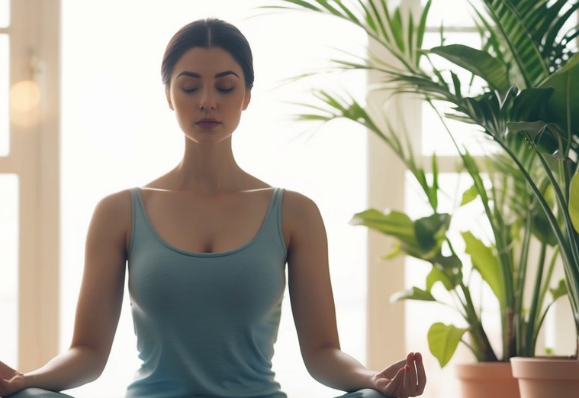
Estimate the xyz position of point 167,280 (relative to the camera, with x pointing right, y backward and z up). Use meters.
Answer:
(-0.26, -2.02, -0.17)

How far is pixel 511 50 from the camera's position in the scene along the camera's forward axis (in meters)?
2.57

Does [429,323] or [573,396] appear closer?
[573,396]

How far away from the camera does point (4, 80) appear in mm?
3186

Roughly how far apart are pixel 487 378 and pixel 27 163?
160 centimetres

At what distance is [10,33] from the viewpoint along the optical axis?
10.4 feet

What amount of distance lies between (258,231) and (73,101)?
138 cm

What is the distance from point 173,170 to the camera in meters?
2.26

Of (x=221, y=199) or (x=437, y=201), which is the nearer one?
(x=221, y=199)

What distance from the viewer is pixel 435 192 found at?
276cm

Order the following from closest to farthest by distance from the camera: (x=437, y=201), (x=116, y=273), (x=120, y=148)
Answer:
(x=116, y=273) → (x=437, y=201) → (x=120, y=148)

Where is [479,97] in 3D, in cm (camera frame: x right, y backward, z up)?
(42, -221, 23)

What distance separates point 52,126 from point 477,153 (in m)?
1.40

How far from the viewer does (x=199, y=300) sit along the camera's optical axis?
2.02 meters

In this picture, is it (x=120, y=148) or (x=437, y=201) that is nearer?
(x=437, y=201)

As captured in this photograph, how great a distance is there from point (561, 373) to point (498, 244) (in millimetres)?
486

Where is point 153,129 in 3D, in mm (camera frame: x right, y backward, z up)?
(-459, -3260, 235)

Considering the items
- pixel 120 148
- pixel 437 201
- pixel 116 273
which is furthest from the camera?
pixel 120 148

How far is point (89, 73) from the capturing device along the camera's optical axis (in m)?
3.27

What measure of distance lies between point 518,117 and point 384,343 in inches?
46.5

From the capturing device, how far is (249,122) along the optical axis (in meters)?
3.27

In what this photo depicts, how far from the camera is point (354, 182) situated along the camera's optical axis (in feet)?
10.8

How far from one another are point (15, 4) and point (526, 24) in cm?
165
